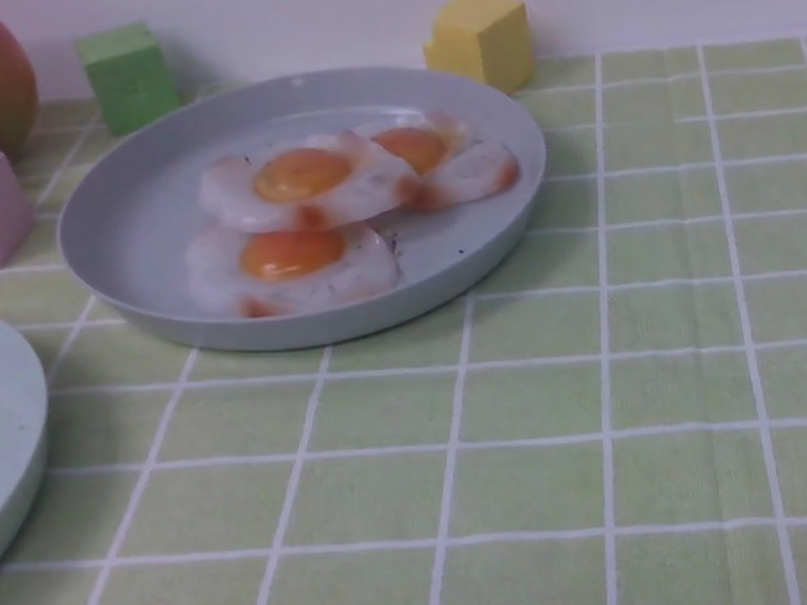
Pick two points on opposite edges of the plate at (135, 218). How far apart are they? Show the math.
Actual size ≈ 18.5 cm
Edges: (70, 269), (545, 150)
Size in the image = √((545 − 70)² + (269 − 150)²) = 490 px
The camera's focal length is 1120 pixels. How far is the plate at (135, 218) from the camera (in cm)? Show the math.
Depth = focal length × actual size / size in the image = 1120 × 18.5 / 490 = 42.3 cm
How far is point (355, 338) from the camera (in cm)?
39.2
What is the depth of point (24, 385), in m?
0.369
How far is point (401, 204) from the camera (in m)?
0.443
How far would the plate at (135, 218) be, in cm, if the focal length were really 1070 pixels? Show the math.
Depth = focal length × actual size / size in the image = 1070 × 18.5 / 490 = 40.4 cm
